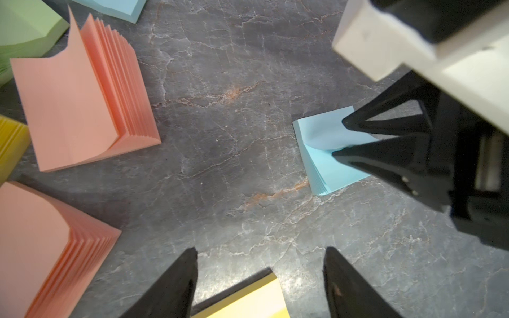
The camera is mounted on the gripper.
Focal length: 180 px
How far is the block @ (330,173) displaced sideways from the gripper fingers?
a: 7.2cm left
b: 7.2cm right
b
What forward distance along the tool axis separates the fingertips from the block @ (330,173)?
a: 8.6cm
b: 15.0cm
a
